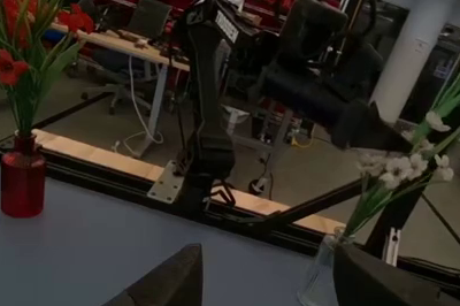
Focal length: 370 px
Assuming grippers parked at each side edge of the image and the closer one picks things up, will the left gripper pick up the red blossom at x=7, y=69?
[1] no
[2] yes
[2]
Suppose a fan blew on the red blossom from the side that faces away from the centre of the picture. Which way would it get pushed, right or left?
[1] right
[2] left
[1]
